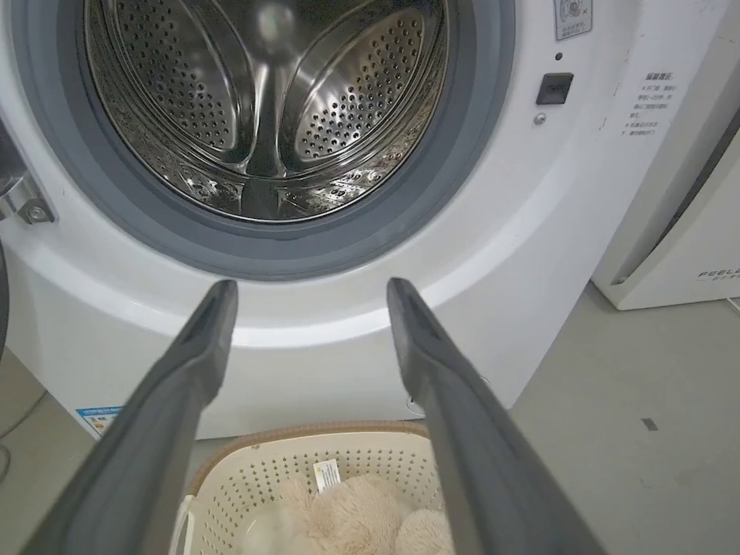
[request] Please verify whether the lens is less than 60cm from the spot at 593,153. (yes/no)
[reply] Yes
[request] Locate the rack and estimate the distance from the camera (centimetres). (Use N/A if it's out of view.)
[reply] N/A
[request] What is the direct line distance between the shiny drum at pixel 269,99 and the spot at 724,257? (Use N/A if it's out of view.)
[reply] About 83.4cm
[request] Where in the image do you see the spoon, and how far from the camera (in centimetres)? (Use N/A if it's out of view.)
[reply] N/A
